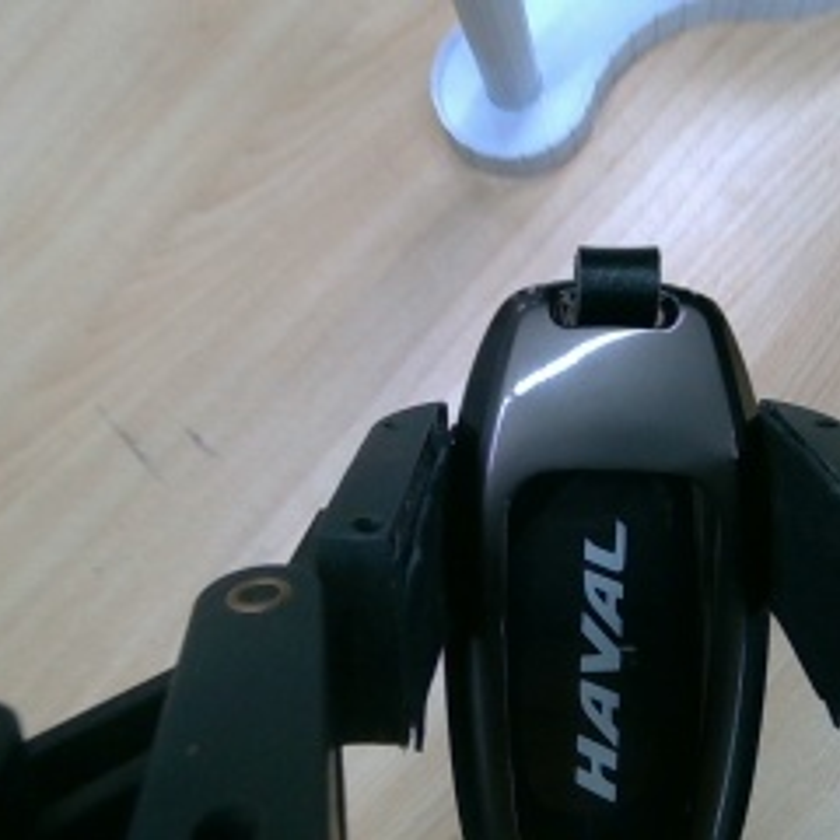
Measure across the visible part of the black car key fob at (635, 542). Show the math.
Real size ≈ 3.7 cm
Edge pixels: (456, 542), (754, 542)
Apparent size = 754 - 456 = 298 px
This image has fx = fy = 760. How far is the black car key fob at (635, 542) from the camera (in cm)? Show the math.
Distance from the camera = focal length × real size / apparent size = 760 × 3.7 / 298 = 9.4 cm
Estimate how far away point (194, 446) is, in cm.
28.7
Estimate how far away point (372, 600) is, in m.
0.07
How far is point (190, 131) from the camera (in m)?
0.29
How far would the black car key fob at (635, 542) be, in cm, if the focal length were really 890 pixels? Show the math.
Distance from the camera = focal length × real size / apparent size = 890 × 3.7 / 298 = 11.1 cm
